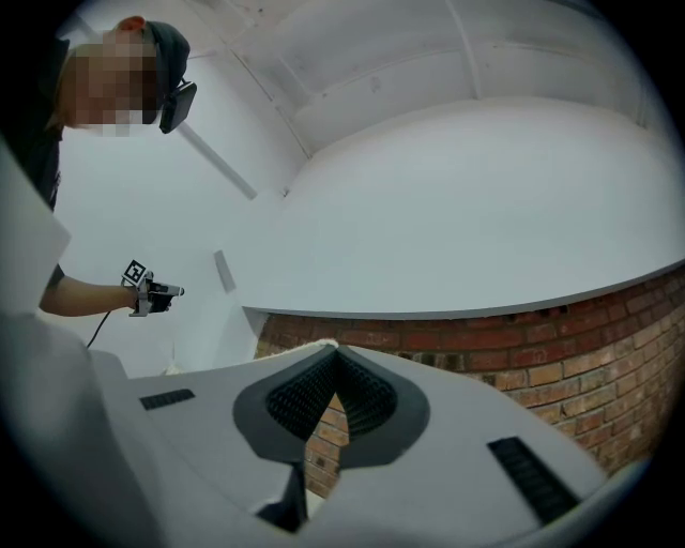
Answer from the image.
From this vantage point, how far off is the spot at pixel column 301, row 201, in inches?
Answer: about 39.4 in
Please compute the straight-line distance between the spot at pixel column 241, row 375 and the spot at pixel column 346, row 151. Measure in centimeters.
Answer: about 143.0 cm
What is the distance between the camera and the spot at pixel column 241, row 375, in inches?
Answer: about 2.4 in
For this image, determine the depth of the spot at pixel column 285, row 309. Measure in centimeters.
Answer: about 58.6 cm
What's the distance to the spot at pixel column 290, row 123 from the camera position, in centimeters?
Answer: about 126.1 cm
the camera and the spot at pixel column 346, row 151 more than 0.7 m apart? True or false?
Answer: true
